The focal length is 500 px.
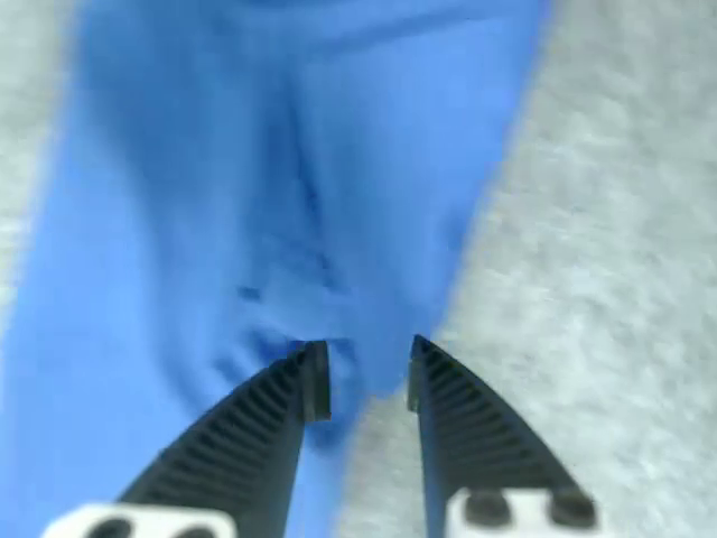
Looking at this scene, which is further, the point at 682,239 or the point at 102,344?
the point at 102,344

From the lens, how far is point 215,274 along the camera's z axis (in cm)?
18.6

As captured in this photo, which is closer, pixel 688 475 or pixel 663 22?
pixel 663 22

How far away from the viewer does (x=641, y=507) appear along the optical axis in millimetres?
206

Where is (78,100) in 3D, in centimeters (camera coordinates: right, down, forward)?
(-9.5, -5.8, 17.2)

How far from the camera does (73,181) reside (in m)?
0.181

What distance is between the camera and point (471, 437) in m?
0.094

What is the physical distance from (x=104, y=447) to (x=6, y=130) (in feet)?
0.424

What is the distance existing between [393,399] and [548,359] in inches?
2.37

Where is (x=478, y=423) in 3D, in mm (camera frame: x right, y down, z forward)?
(23, 29, 98)

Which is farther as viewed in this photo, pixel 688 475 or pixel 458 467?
pixel 688 475

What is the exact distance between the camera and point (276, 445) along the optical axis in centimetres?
9.6

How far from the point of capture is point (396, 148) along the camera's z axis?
167 mm

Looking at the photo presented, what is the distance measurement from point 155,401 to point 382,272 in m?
0.106

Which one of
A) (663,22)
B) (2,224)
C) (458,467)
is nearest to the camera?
(458,467)

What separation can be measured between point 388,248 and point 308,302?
36 mm

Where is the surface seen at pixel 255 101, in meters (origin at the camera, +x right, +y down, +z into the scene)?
(-0.033, -0.055, 0.165)

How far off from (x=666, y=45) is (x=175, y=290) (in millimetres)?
184

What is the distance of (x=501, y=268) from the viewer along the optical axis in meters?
0.180

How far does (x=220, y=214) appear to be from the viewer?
0.178m

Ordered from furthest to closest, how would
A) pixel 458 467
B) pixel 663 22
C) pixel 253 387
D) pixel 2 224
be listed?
pixel 2 224
pixel 663 22
pixel 253 387
pixel 458 467

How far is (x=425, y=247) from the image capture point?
0.578ft

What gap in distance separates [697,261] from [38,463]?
0.272 meters
